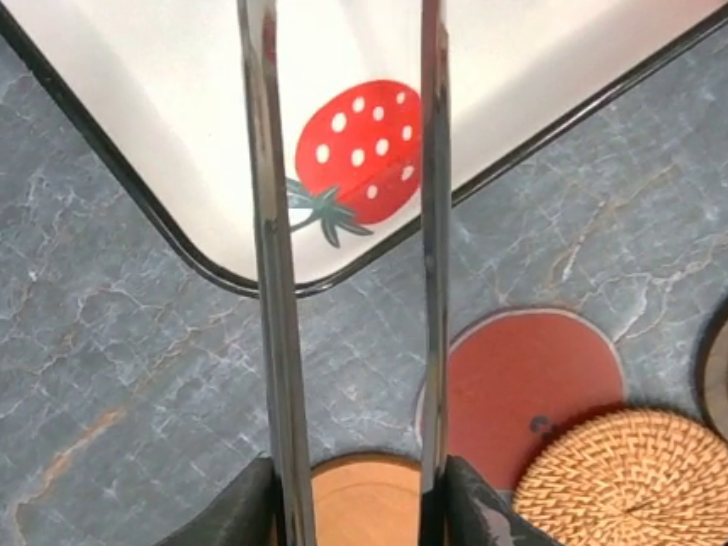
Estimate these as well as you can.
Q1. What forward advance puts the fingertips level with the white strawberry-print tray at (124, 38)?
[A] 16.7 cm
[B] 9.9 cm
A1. A

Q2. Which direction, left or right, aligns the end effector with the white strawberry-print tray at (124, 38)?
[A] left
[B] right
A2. A

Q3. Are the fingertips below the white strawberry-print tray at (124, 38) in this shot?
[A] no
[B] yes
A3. B

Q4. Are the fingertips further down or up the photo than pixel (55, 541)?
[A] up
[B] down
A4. A

